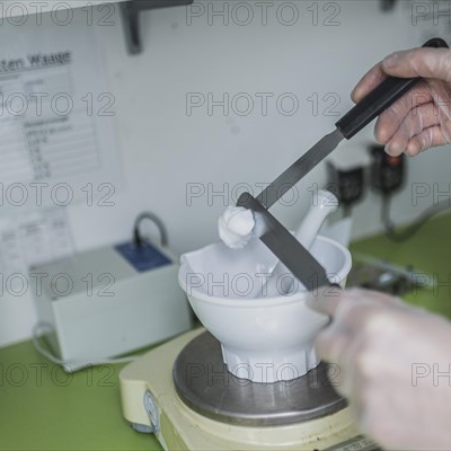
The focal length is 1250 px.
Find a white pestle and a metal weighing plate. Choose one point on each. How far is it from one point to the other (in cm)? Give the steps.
White pestle: at (306, 240), depth ≈ 108.4 cm
Metal weighing plate: at (247, 395), depth ≈ 104.1 cm
Offset in the image plane ≈ 13.7 cm
Depth offset = 108.4 - 104.1 = 4.3 cm
Straight-line distance = sqrt(offset in the image plane^2 + depth offset^2) = sqrt(13.7^2 + 4.3^2) = 14.4 cm
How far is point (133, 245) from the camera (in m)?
1.291
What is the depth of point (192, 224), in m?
1.340
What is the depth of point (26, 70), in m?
1.191
